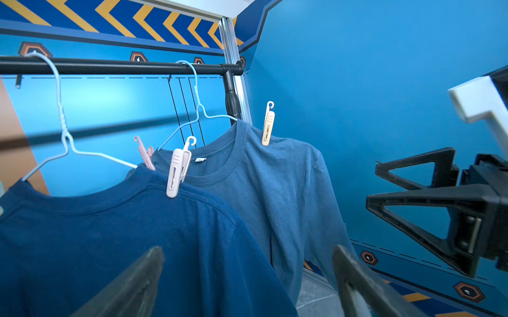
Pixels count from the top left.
gap fingertips the cream clothespin @ column 270, row 115 = 249 mm.
the slate-blue t-shirt @ column 71, row 241 forward offset from the fingertips along the approach axis = 101 mm.
hand lateral shift for the slate-blue t-shirt @ column 71, row 241 = 237 mm left.
